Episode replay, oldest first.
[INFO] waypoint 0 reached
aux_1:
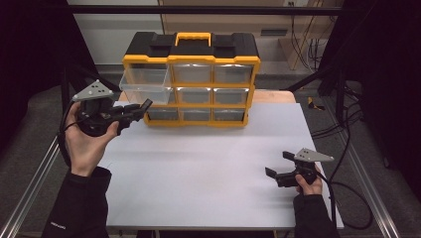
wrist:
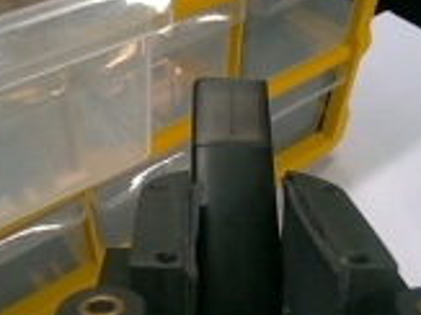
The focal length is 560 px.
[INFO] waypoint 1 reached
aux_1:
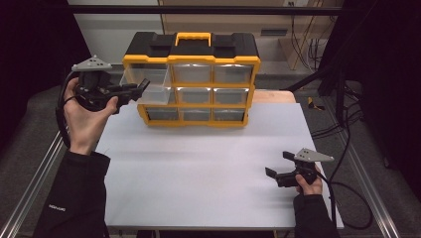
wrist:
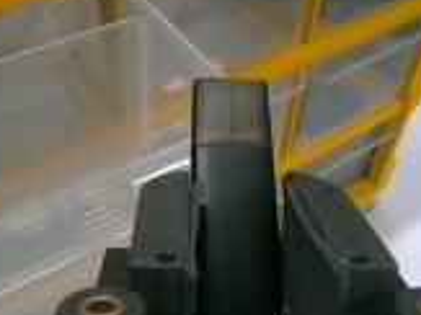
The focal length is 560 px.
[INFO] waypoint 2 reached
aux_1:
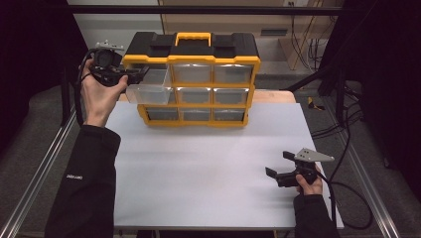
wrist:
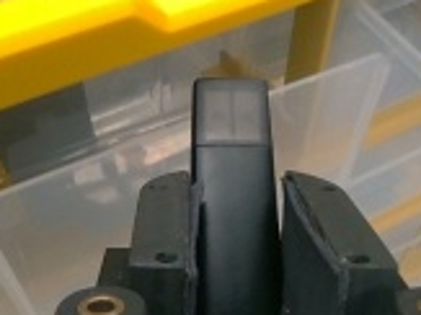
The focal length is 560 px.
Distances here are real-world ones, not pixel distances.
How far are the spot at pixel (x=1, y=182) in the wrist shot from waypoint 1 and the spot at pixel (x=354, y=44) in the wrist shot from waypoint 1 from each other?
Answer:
9.3 inches or so.
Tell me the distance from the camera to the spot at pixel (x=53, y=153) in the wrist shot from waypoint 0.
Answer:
The spot at pixel (x=53, y=153) in the wrist shot from waypoint 0 sits about 7.5 inches away.
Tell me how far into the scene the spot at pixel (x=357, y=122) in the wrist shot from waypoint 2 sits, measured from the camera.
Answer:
The depth is 6.6 inches.
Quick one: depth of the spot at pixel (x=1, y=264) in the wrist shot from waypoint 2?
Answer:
Roughly 5.0 inches from the viewpoint.
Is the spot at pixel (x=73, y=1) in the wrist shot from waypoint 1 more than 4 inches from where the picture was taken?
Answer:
Yes.
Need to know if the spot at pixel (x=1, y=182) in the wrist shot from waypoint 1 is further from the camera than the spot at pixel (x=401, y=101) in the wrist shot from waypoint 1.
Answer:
No.
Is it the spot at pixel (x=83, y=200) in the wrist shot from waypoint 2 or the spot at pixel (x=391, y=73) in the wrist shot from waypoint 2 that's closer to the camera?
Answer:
That's the spot at pixel (x=83, y=200) in the wrist shot from waypoint 2.
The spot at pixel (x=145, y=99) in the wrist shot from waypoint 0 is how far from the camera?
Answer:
7.8 inches, roughly.
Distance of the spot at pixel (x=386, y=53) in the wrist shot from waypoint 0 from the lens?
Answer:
The camera is 26.0 inches from the spot at pixel (x=386, y=53) in the wrist shot from waypoint 0.
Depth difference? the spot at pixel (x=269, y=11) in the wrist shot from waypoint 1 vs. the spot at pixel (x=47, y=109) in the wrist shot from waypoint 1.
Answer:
Around 3.6 inches deeper.
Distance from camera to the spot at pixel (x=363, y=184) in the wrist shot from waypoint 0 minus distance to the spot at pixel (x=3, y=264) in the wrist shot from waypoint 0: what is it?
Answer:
by 6.6 inches
